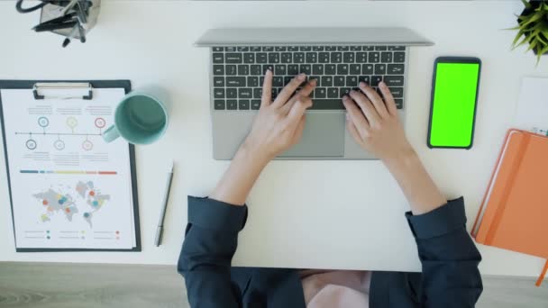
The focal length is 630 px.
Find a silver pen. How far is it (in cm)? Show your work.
Pixel: (164, 208)
Edge pixels: (157, 246), (172, 161)
Size in the image = √((172 - 157)² + (246 - 161)²) = 86 px
True size ≈ 13.7 cm
Depth = focal length · true size / size in the image = 630 · 13.7 / 86 = 100.4 cm
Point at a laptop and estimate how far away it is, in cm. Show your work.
Pixel: (313, 60)
Edge pixels: (210, 95), (432, 44)
Size in the image = √((432 - 210)² + (95 - 44)²) = 228 px
True size ≈ 33.5 cm
Depth = focal length · true size / size in the image = 630 · 33.5 / 228 = 92.6 cm
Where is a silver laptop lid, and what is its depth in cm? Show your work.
Pixel: (311, 37)
Edge pixels: (196, 42), (432, 42)
Size in the image = 432 - 196 = 236 px
True size ≈ 34.6 cm
Depth = focal length · true size / size in the image = 630 · 34.6 / 236 = 92.4 cm
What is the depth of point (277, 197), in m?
0.994
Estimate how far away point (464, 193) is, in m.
0.988
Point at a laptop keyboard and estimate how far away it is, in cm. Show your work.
Pixel: (305, 60)
Edge pixels: (214, 77), (403, 67)
Size in the image = √((403 - 214)² + (77 - 67)²) = 189 px
True size ≈ 27.9 cm
Depth = focal length · true size / size in the image = 630 · 27.9 / 189 = 93.0 cm
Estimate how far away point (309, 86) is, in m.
0.920
